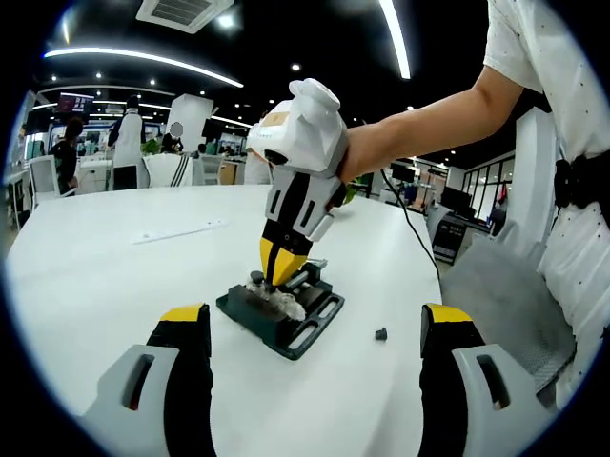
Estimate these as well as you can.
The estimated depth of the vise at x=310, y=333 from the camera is 0.231 metres.
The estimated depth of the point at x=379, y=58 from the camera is 2.224 metres.
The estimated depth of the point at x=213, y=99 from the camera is 4.901 metres.
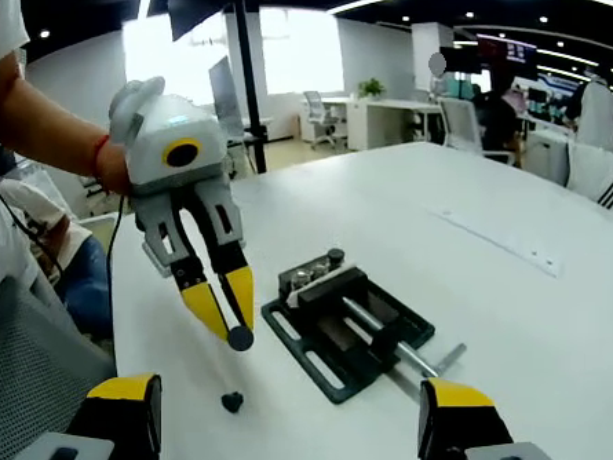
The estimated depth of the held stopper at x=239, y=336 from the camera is 0.197 metres.
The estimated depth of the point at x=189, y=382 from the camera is 0.247 metres.
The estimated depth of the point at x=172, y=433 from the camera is 0.193 metres.
